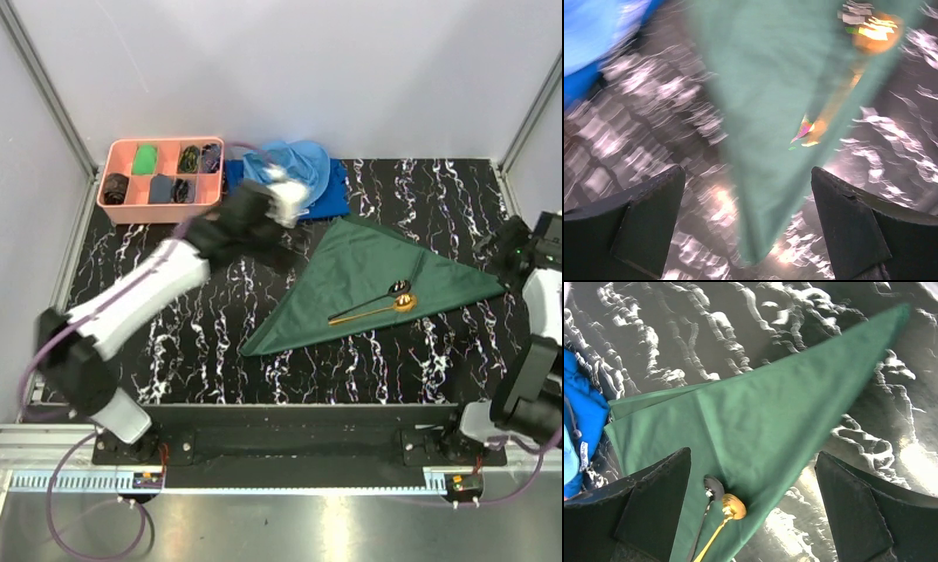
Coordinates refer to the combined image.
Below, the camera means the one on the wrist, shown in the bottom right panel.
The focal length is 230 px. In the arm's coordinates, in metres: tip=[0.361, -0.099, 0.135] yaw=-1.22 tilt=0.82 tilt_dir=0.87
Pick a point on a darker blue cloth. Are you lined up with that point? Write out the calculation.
Darker blue cloth: at (582, 416)
Where the gripper would land, going straight down: (803, 423)
Offset right in the picture ≈ -0.409 m
Offset up in the picture ≈ -0.013 m (measured in the arm's xy plane; from this camera angle, the point appears above the landing spot)
Picture right, in the arm's axes = (cos(yaw), sin(yaw)) = (cos(-1.22), sin(-1.22)) = (0.344, -0.939)
Picture up, in the arm's axes = (-sin(yaw), cos(yaw)) = (0.939, 0.344)
Move = offset right × picture right + offset up × picture up = -0.409 × (0.344, -0.939) + (-0.013) × (0.939, 0.344) = (-0.153, 0.380) m
Target = tip + move = (0.361, -0.099) + (-0.153, 0.380) = (0.208, 0.281) m
Length of the move = √((-0.153)² + 0.380²) = 0.410 m
Lined up (within 0.02 m)? 0.410 ≥ 0.02, so no
